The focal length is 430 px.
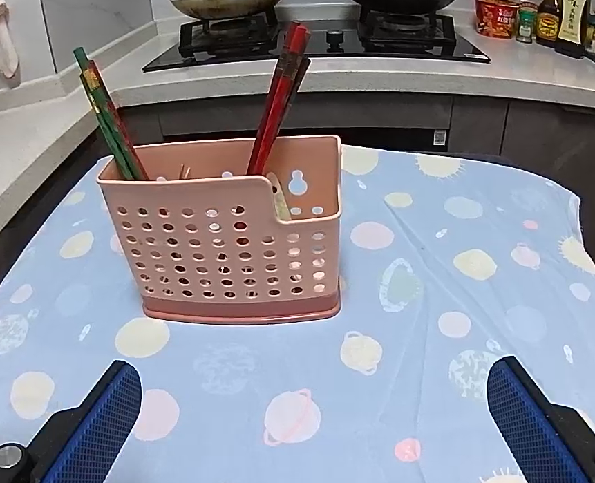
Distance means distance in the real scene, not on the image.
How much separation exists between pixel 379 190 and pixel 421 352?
24.7 centimetres

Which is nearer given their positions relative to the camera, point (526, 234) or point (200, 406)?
point (200, 406)

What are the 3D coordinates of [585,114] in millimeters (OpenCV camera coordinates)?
(612, -275, 737)

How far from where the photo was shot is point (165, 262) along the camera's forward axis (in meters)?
0.341

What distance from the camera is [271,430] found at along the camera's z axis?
0.290 m

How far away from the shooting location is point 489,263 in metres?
0.414

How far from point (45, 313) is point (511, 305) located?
18.25 inches

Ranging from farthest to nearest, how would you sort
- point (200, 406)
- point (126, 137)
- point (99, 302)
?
point (99, 302) → point (126, 137) → point (200, 406)

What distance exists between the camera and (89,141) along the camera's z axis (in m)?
0.710

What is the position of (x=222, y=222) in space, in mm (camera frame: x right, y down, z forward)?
(-55, -14, 309)

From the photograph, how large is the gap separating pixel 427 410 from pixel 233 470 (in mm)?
148

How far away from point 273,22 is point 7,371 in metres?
1.038

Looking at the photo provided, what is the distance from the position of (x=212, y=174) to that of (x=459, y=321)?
251mm

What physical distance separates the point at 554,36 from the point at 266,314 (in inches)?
44.56

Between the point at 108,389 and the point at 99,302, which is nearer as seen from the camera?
the point at 108,389

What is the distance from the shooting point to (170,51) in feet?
3.182

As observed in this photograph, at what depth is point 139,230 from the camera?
1.057 ft

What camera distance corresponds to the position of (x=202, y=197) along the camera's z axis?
0.295m

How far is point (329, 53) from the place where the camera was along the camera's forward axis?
2.710 ft

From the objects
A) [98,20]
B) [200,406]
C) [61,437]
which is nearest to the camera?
[61,437]

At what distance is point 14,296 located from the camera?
40.4cm

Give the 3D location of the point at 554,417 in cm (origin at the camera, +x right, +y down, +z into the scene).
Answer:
(4.9, 3.4, 6.7)
